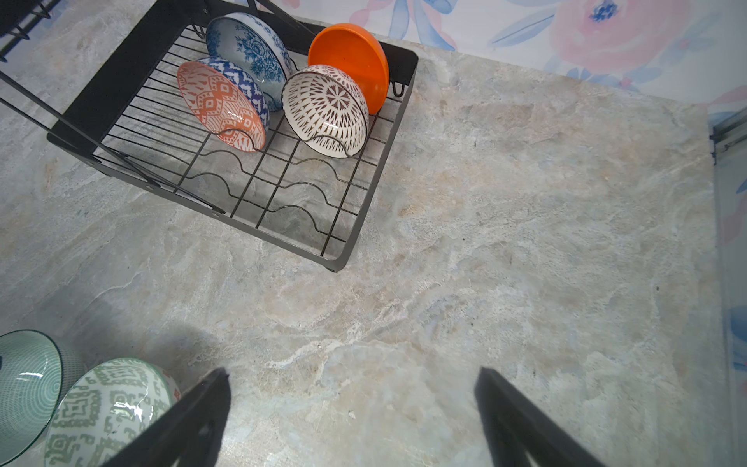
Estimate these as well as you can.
Operator: Does the gripper overshoot the white lattice bowl at pixel (325, 106) with its fingertips when it advances 60 cm in its pointing direction?
Robot: Yes
Operator: In the picture, does the white lattice bowl at pixel (325, 106) sit to the left or to the right of the jaws of the gripper?
Robot: left
Operator: Would the blue-patterned bowl at pixel (242, 39) come within reach after the fingertips travel 20 cm straight toward it?
Robot: No
Operator: The blue-patterned bowl at pixel (242, 39) won't move. To reach it, does the dish rack at pixel (294, 197) go up or down in the image?
Robot: up
Operator: gripper left of the dish rack at pixel (294, 197)?
Robot: No
Operator: In camera-relative terms, what left/right, up/down and forward/back movement carries the blue-patterned bowl at pixel (242, 39) to the position of the plain orange bowl at pixel (346, 47)? [centimeters] No need to be exact.
Robot: 14 to the right / 3 down / 4 back
Operator: Which way does the white lattice bowl at pixel (325, 106) have to go in the picture to reach the dish rack at pixel (294, 197)? Up or down?
Robot: down
